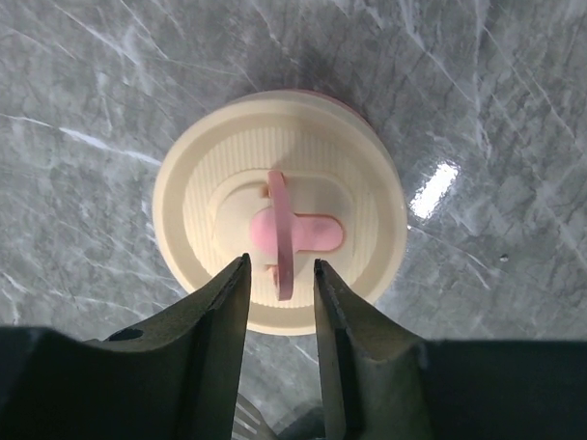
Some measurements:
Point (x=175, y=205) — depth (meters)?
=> 0.177 m
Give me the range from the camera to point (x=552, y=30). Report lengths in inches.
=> 7.1 in
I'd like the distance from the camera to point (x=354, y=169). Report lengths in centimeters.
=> 15.9 cm
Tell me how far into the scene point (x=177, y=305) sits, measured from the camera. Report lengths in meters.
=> 0.095 m
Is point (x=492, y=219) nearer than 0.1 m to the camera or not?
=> no
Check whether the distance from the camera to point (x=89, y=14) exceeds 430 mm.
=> no
